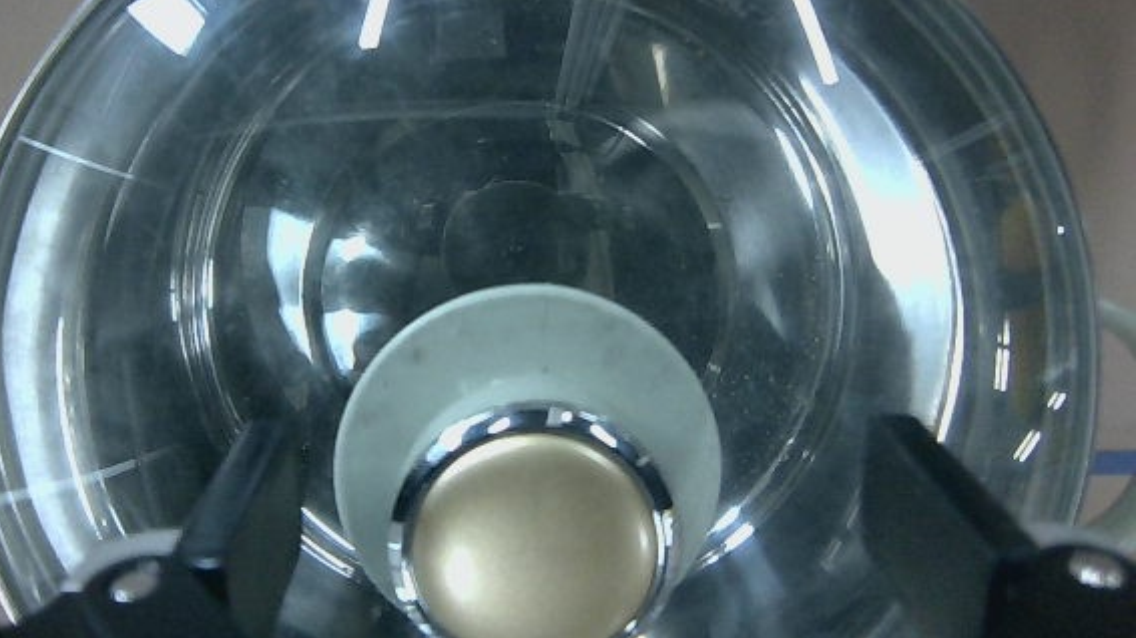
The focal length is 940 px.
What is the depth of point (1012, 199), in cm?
18.9
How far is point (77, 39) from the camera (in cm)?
18.7
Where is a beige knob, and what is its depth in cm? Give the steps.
Location: (536, 540)
Opposite edges: (447, 635), (621, 462)
Span in the image = sqrt((621 - 447)^2 + (635 - 462)^2) = 245 px
Physical span: about 3.7 cm
Distance = focal length * physical span / span in the image = 940 * 3.7 / 245 = 14.2 cm
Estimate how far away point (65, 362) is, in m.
0.202
